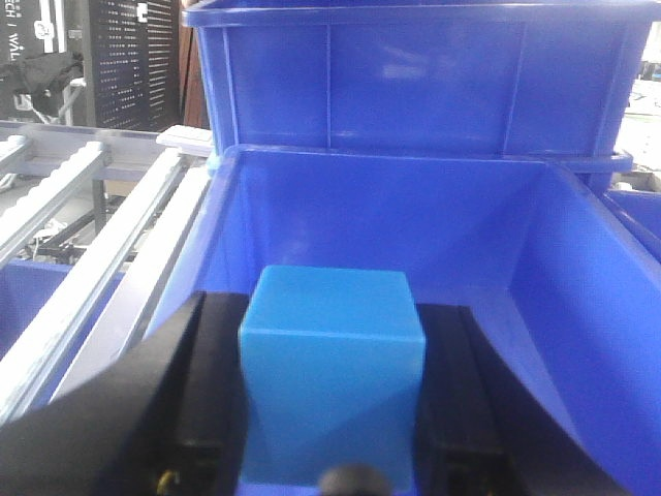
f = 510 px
> To grasp the blue block at (x=331, y=377), what opening width is needed?
a: 0.033m b: 0.018m c: 0.063m d: 0.009m
a
> What's the z-distance of the shelf at (x=125, y=154) from the camera?
a: 0.538m b: 0.976m c: 1.769m
b
> Find the depth of the blue bin at (x=435, y=222).
a: 0.906m b: 0.345m c: 0.559m
c
> What's the camera's distance to the blue block at (x=331, y=377)?
a: 0.097m b: 0.045m
a
